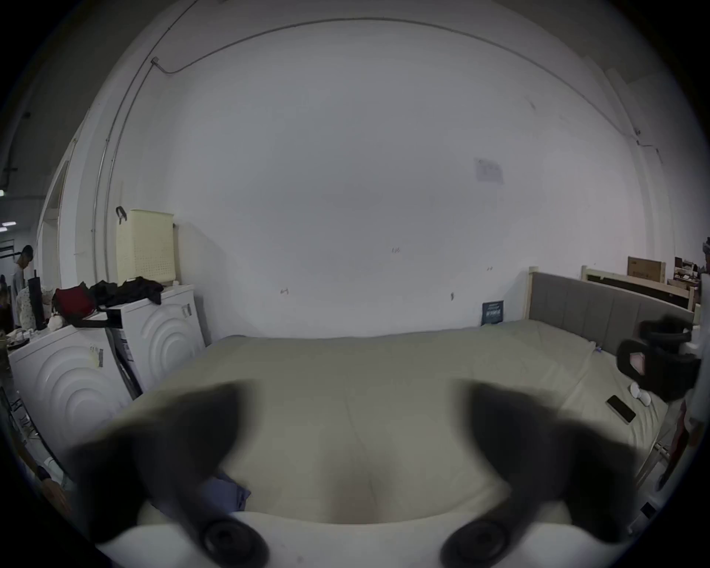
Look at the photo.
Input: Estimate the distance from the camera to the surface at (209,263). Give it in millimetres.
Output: 1164
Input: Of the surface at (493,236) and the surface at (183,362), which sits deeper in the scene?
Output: surface at (493,236)
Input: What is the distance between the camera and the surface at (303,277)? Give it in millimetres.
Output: 1164
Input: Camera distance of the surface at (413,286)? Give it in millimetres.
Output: 1161
